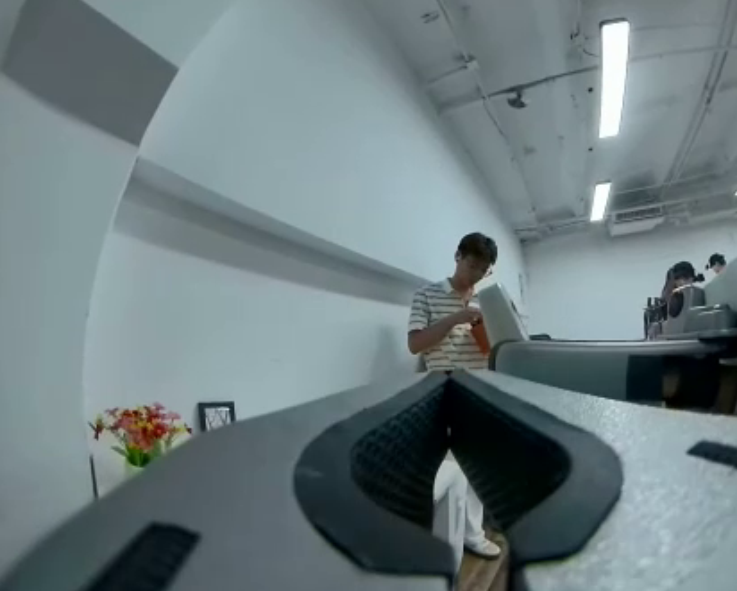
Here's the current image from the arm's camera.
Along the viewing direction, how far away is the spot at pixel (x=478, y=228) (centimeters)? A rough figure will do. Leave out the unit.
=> 262
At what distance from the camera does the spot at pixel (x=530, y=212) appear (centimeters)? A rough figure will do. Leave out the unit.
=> 383
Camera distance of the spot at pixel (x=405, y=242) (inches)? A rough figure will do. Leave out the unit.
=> 57
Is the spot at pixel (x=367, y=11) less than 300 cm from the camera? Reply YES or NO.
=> YES
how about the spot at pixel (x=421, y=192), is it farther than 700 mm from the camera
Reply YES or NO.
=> YES
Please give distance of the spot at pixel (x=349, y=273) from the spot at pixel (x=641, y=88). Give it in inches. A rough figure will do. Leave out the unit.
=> 133
